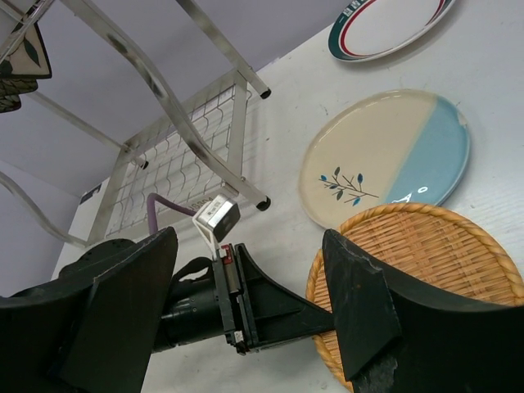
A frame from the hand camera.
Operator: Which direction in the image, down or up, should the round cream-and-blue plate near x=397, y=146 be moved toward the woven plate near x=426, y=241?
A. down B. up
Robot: A. down
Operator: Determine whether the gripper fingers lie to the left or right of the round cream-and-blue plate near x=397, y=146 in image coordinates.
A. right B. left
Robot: B. left
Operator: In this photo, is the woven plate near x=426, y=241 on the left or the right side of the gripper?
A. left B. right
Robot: B. right
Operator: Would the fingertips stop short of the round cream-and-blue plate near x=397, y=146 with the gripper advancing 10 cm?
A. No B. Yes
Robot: B. Yes
